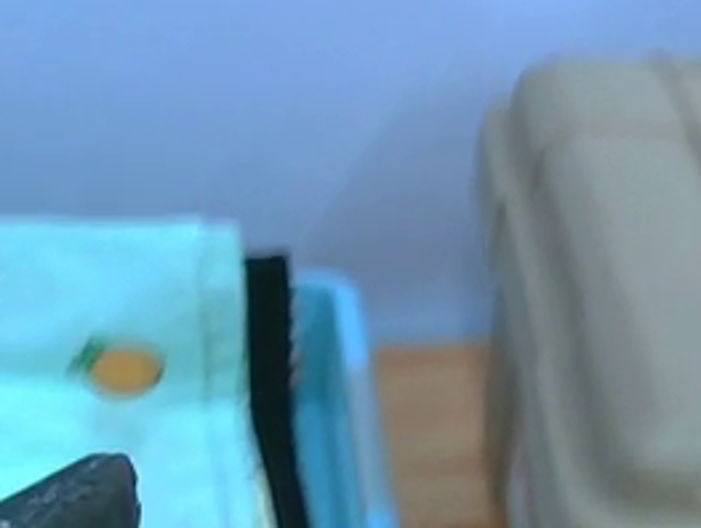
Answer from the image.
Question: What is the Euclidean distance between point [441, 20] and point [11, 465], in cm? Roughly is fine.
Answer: 29 cm.

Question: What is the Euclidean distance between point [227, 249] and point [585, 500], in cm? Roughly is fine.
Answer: 24 cm.

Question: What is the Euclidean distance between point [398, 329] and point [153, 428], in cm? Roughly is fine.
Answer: 17 cm.

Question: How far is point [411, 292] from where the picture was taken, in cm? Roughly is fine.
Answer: 60 cm.

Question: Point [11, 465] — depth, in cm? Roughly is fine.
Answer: 48 cm.

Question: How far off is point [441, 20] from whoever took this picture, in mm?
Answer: 505 mm.

